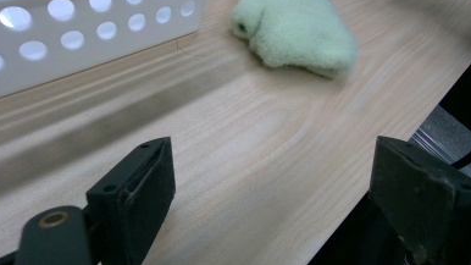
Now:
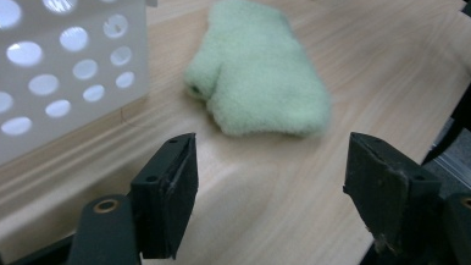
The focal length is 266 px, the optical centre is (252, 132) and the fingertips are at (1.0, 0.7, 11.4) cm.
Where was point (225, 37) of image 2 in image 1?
out of view
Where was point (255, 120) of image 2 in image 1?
[295, 51]
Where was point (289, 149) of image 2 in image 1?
[319, 86]
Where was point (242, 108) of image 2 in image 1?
[284, 40]
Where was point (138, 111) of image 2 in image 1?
[191, 43]
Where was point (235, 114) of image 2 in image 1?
[278, 45]
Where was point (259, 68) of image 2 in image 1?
[297, 13]
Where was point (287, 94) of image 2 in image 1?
[321, 35]
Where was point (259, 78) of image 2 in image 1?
[297, 20]
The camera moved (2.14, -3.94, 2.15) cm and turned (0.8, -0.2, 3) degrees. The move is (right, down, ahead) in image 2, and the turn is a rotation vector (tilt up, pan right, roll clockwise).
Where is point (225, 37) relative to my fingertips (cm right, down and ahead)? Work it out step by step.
In image 1: out of view, so can't triangulate
Estimated depth ≈ 16.4 cm
Right of the camera = (x - centre x) · depth / focal length = (225 - 252) · 16.4 / 266 = -1.7 cm
Down from the camera = (y - centre y) · depth / focal length = (37 - 132) · 16.4 / 266 = -5.9 cm
Offset = (right, down, depth) - fingertips = (-1.7, -5.9, 16.4) - (1.0, 0.7, 11.4) = (-2.7, -6.6, 5.0) cm
Is that point where the fingertips would close? no
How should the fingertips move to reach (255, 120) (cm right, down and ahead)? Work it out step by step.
In image 1: (295, 51)
Lens distortion: small
Corrected for the turn = (295, 51) rotated by (-0.8, 0.2, -3) degrees = (292, 53)
Parallax in y = 53 - 120 = -67 px
Pixels from centre = 53 - 132 = -79 px
Depth = (focal length · move down - pixels from centre · move ahead) / parallax = (266 · (-3.94) - (-79) · 2.15) / (-67) = (-1048.04 - (-169.85)) / (-67) = -878.19 / (-67) = 13.1 cm
Right of the camera = (x - centre x) · depth / focal length = (255 - 252) · 13.1 / 266 = 0.1 cm
Down from the camera = (y - centre y) · depth / focal length = (120 - 132) · 13.1 / 266 = -0.6 cm
Offset = (right, down, depth) - fingertips = (0.1, -0.6, 13.1) - (1.0, 0.7, 11.4) = (-0.9, -1.3, 1.7) cm
Is that point where the fingertips would close? no
